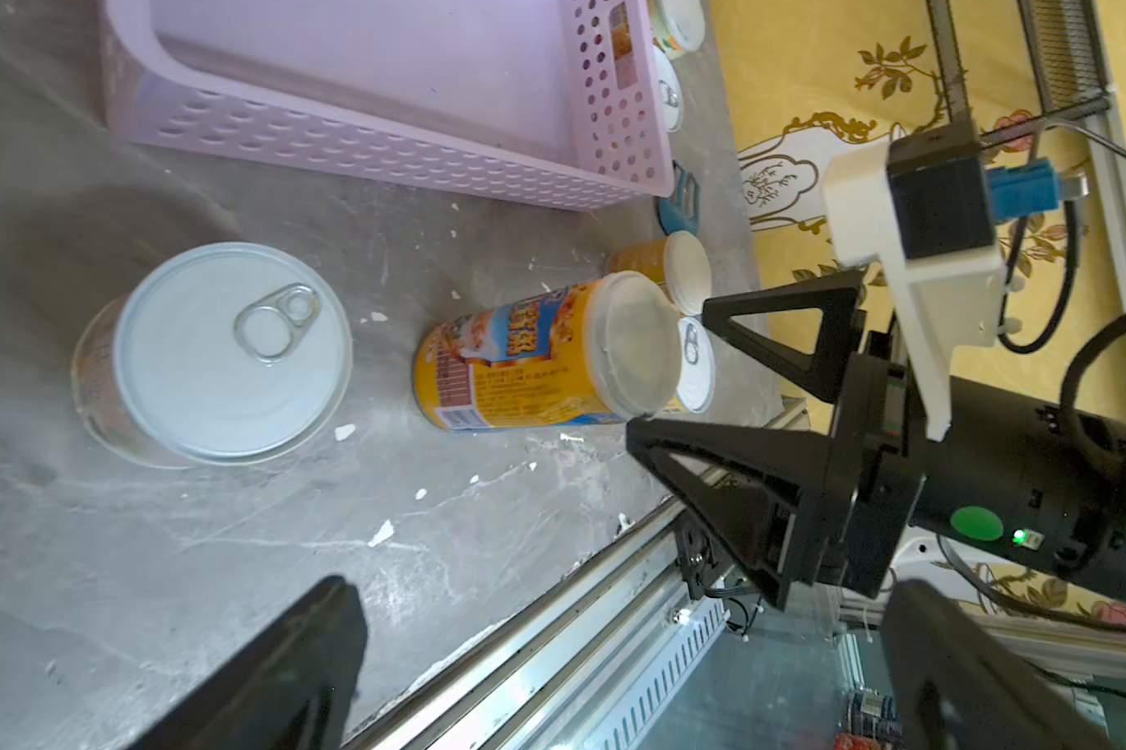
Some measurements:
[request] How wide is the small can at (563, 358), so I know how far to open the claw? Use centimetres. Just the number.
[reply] 6
